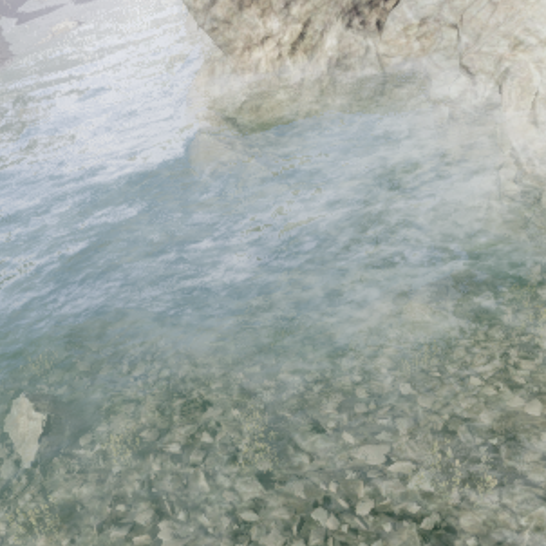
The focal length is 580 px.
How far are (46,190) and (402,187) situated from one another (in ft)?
24.1

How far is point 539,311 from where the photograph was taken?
5.28 metres

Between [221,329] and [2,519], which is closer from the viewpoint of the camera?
[2,519]

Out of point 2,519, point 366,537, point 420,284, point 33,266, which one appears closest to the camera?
point 366,537

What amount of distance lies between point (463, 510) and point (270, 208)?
19.9 ft

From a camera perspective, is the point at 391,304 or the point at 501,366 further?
the point at 391,304

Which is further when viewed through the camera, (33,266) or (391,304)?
(33,266)

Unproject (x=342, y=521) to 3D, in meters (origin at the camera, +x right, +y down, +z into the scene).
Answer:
(0.47, 1.69, 3.82)

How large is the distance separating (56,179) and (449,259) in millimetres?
8598

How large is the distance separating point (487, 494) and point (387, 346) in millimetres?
2054

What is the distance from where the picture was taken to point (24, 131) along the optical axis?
15045 mm

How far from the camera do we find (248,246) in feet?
30.0

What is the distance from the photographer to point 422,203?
8858 mm

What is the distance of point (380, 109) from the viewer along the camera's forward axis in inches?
404

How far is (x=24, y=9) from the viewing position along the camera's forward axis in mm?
38742

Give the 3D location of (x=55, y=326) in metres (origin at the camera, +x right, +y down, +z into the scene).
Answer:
(-2.75, 0.66, 6.97)

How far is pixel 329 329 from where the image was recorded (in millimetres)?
6410

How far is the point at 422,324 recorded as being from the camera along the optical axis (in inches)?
233

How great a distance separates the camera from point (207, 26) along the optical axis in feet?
34.4

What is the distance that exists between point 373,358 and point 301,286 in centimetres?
288

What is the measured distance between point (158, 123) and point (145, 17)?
1775cm

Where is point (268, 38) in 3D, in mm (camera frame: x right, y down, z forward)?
(-185, -3641, 10314)

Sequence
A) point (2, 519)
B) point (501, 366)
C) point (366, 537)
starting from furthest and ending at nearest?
point (501, 366), point (2, 519), point (366, 537)
